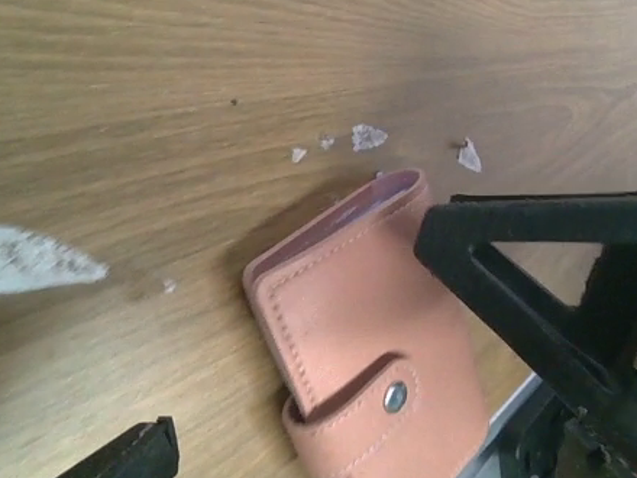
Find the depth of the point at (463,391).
about 20.3 centimeters
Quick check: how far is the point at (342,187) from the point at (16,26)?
about 9.7 centimeters
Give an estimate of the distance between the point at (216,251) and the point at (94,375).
about 4.1 centimeters
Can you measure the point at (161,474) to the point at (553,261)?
about 26.5 centimeters
